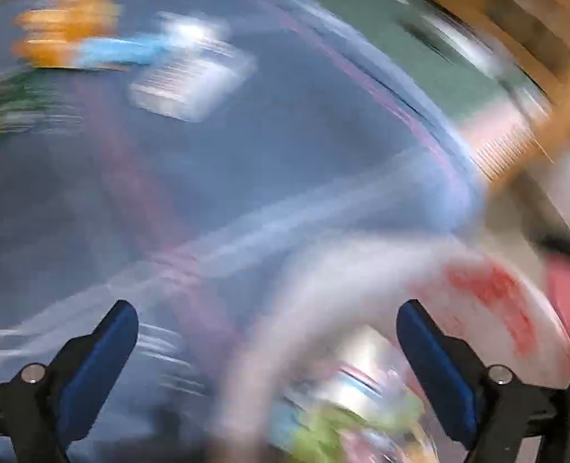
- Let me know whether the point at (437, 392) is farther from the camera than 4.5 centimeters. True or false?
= True.
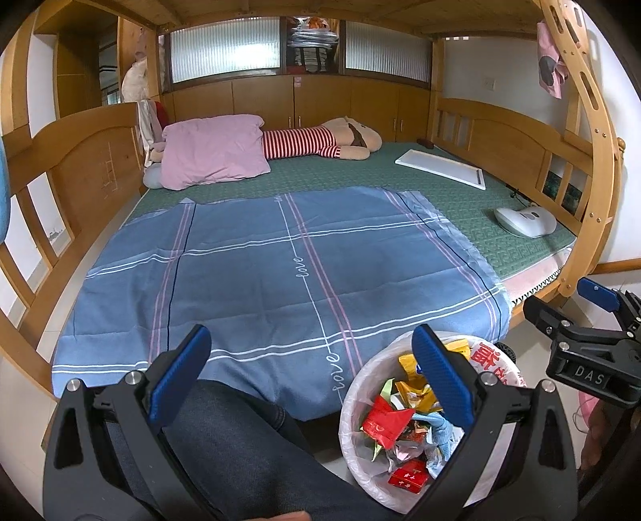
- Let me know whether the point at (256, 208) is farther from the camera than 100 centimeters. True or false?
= False.
